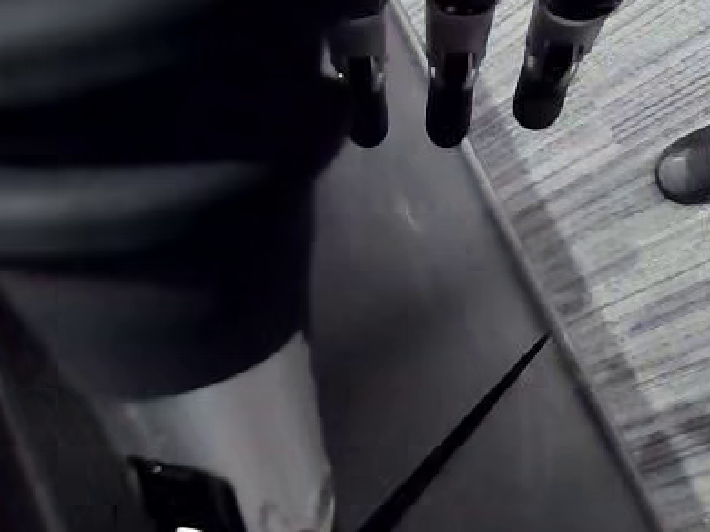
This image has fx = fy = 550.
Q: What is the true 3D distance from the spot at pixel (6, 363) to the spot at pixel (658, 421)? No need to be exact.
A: ~59 centimeters.
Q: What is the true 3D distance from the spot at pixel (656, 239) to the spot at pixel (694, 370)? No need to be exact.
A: ~13 centimeters.
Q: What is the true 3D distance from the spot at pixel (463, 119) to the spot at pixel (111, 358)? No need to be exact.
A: ~14 centimeters.
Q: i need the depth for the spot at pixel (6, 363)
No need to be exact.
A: ~8 centimeters.
